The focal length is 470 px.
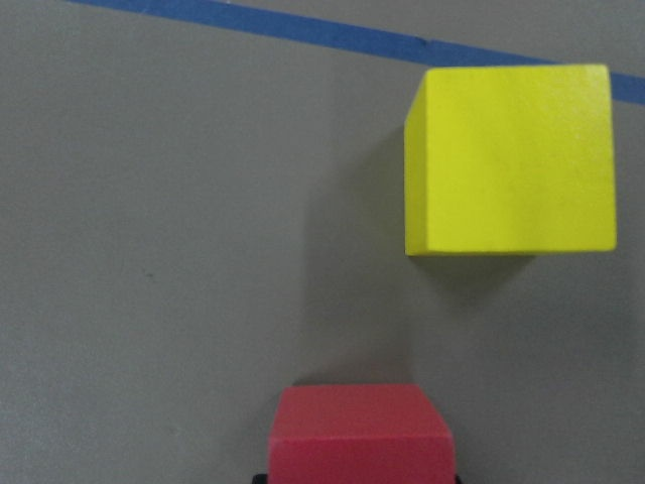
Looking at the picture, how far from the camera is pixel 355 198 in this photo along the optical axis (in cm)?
17.8

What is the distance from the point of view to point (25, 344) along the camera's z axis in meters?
0.185

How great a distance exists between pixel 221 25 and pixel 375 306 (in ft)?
0.408

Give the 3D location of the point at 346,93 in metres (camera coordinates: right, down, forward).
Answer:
(0.009, -0.058, 0.179)

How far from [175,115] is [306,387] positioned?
0.116m

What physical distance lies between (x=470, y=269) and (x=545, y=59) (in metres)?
0.084

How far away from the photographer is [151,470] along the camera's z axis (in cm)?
18.0

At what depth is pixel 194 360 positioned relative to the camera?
18.0 cm

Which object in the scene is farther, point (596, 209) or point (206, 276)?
point (206, 276)

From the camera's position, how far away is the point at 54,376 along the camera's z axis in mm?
184

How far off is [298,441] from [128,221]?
111 mm

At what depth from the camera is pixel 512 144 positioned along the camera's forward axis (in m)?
0.127

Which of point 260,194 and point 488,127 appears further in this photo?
point 260,194

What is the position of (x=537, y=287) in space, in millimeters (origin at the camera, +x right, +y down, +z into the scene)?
(80, 16, 173)

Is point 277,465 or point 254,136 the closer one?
point 277,465

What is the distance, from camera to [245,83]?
0.182 metres

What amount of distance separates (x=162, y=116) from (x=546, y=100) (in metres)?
0.137

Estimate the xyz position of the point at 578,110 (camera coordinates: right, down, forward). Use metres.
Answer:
(0.069, -0.036, 0.126)

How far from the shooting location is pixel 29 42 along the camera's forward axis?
7.39 inches

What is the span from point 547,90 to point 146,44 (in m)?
0.148

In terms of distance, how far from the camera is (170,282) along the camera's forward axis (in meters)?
0.182
